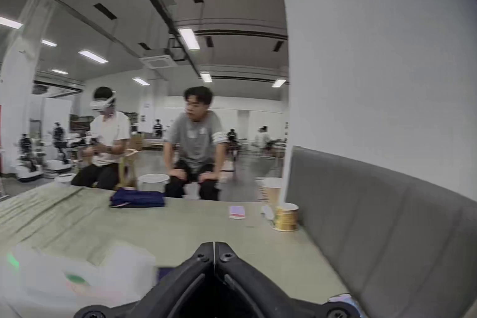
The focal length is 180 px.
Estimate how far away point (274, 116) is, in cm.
752.2
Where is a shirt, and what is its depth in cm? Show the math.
Pixel: (197, 139)
Edge pixels: (179, 158), (217, 115)
Size in pixels = √((217 - 179)² + (158 - 115)²) = 57 px
True size ≈ 49.7 cm
Depth = focal length · true size / size in pixels = 180 · 49.7 / 57 = 156.9 cm
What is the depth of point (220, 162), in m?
1.346
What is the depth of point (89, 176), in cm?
129.0
